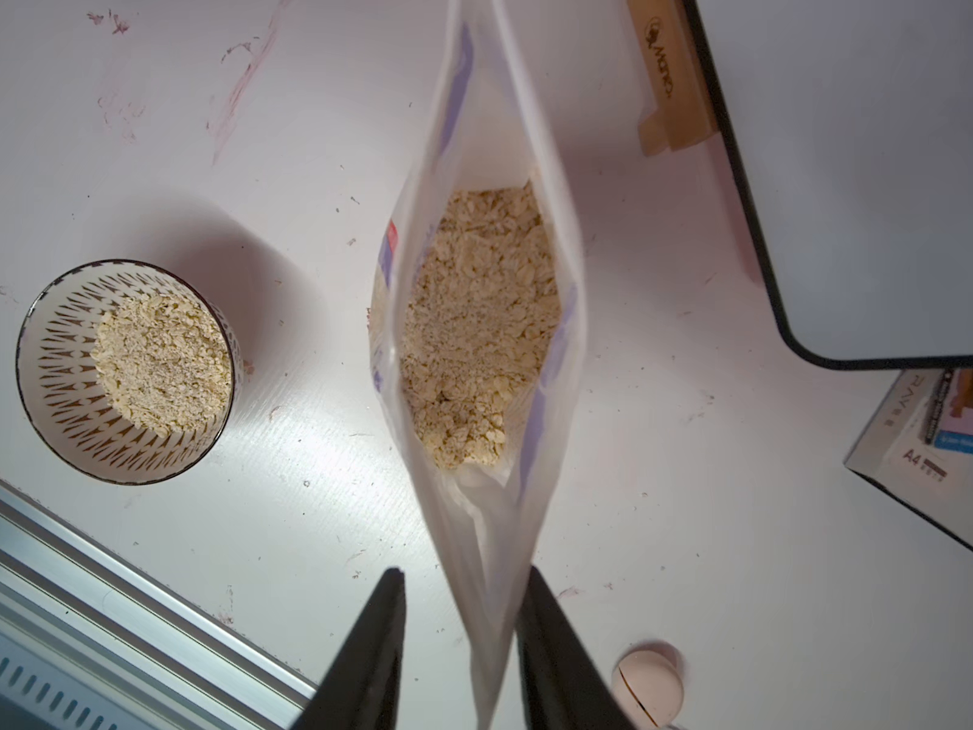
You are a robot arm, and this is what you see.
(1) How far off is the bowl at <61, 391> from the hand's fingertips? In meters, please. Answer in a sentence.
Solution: Distance from the claw tips to the bowl at <61, 391> is estimated at 0.265 m.
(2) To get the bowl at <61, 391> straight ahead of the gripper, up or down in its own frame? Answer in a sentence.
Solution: To aim directly at the bowl at <61, 391>, the end effector must shift, in its own frame, down.
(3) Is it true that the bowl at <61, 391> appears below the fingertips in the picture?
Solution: No.
